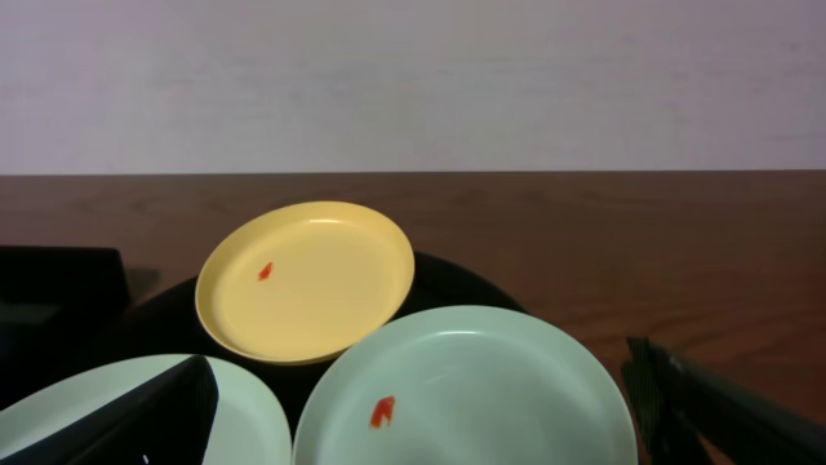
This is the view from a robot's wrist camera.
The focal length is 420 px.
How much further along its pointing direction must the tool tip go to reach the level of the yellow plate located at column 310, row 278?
251 millimetres
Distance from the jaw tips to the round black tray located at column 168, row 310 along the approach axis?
220 millimetres
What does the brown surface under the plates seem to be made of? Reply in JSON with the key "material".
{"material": "wood"}
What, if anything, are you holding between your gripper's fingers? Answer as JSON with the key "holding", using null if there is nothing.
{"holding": null}
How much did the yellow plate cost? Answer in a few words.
Can't tell from the photo.
